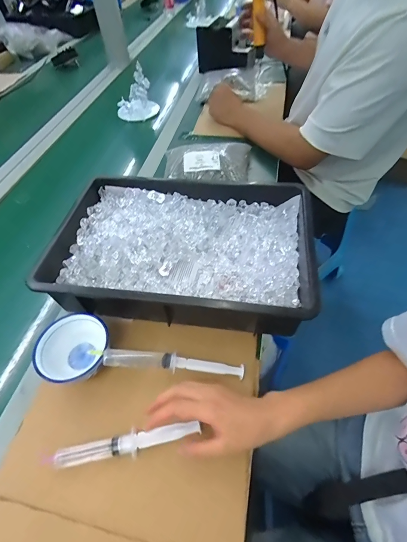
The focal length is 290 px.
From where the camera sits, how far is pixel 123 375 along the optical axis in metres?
0.434

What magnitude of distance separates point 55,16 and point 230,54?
4.041 feet

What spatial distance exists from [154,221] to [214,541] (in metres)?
0.460

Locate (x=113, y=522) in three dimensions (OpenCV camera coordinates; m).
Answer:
(-0.099, 0.277, 0.324)

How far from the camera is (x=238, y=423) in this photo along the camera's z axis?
12.55 inches

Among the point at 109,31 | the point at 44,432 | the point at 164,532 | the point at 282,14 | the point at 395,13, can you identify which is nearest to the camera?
the point at 164,532

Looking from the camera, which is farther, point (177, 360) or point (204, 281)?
point (204, 281)

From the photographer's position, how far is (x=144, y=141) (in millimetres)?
1059

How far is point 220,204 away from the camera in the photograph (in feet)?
1.841

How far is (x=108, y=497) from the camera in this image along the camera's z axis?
33.6cm

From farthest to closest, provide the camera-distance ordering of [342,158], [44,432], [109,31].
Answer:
[109,31]
[342,158]
[44,432]

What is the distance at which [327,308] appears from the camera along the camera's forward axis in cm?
146.7

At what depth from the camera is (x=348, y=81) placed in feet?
1.946

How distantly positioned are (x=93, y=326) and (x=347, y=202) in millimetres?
785

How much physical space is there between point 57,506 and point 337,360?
142.0 cm

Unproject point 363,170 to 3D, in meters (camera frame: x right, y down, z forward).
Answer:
(0.411, -0.259, 0.758)

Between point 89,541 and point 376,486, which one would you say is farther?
point 376,486

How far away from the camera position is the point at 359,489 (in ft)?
1.307

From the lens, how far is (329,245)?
1.409 m

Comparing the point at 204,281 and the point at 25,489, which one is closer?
the point at 25,489

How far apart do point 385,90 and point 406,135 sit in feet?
0.627

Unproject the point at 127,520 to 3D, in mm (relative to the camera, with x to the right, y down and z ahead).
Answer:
(-83, 275, 324)

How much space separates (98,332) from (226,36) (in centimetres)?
122.5
